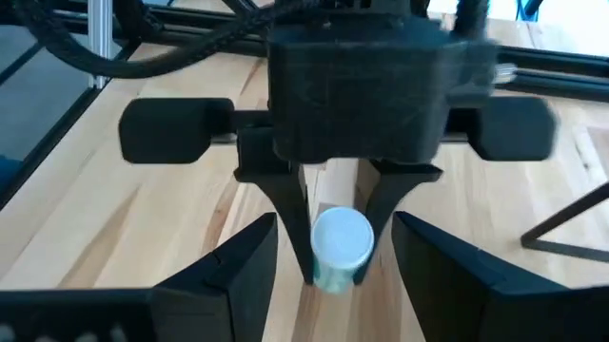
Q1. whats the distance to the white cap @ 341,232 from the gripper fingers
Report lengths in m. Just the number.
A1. 0.019

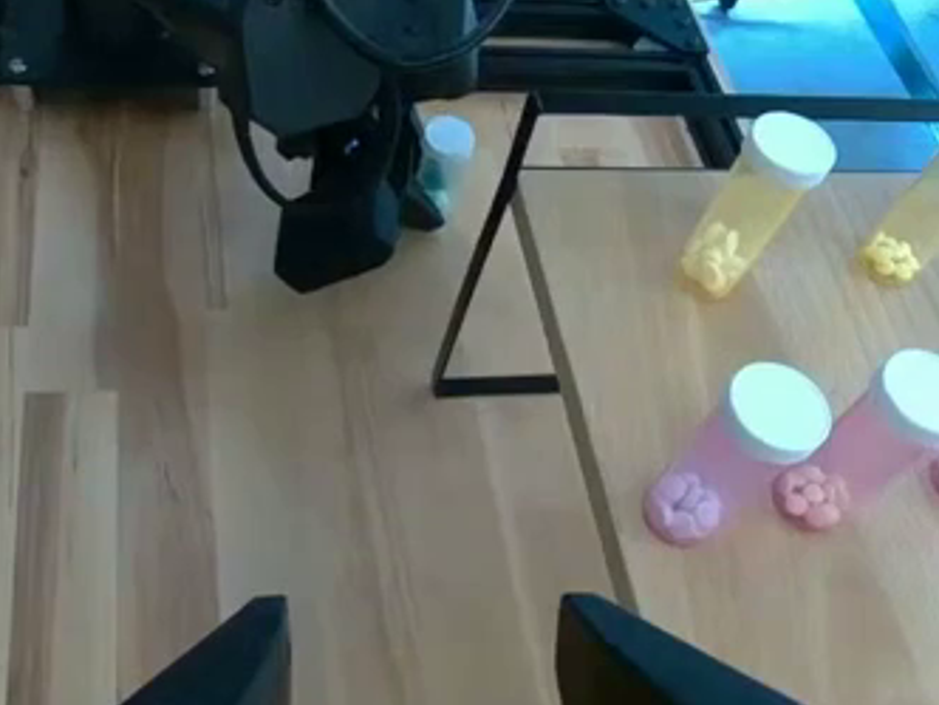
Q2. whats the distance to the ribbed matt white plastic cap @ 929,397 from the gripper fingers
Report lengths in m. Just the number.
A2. 0.188

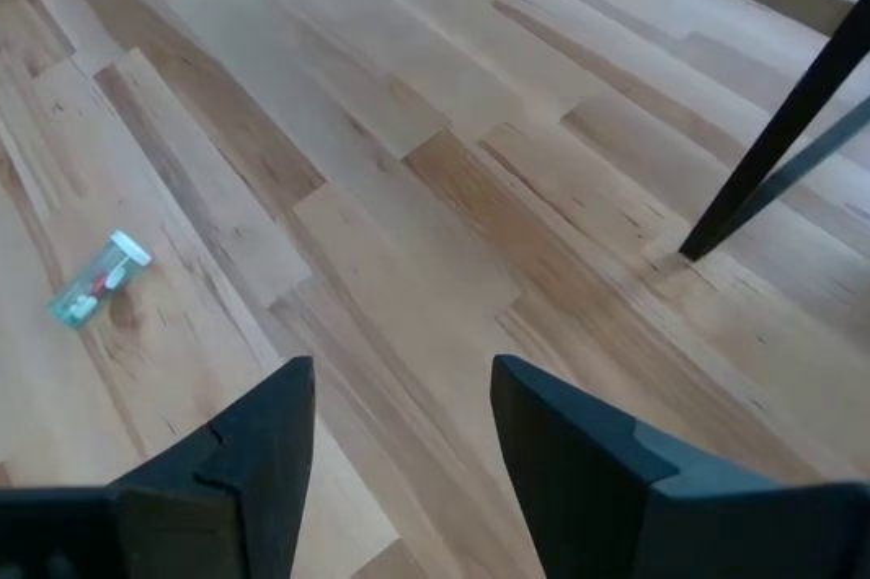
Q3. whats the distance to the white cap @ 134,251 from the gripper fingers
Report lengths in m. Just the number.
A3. 0.270

